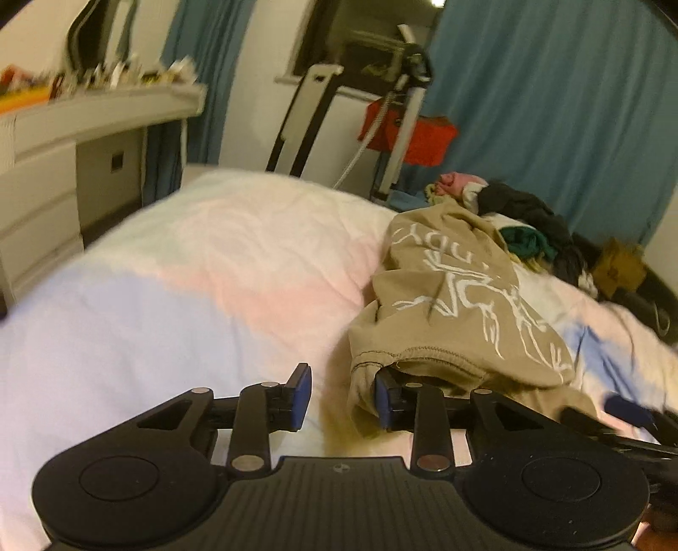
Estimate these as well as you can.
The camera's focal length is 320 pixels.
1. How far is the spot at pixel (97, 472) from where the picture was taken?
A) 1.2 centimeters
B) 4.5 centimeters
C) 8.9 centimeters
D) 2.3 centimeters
B
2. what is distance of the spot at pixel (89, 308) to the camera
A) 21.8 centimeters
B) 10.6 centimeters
A
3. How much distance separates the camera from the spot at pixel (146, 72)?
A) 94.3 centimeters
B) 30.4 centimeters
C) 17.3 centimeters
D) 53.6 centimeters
A
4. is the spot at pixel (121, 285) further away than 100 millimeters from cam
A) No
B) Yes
B
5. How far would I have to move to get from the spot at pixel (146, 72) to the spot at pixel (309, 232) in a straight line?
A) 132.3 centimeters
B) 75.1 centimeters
A
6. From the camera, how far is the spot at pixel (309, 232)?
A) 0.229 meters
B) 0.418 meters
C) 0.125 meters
B
